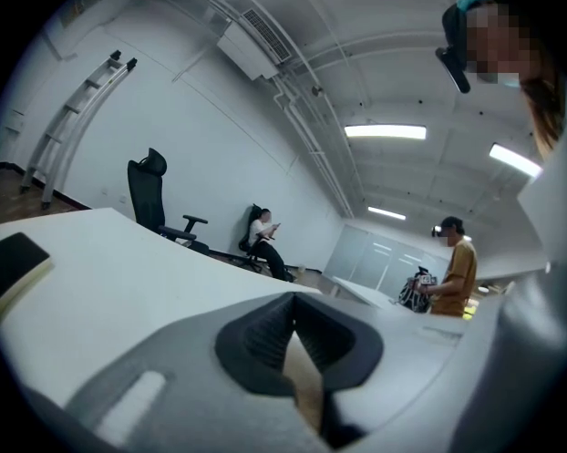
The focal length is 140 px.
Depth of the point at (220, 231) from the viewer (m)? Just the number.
2.03
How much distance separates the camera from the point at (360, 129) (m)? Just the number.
1.49
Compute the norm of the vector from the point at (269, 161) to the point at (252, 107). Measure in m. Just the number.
0.94
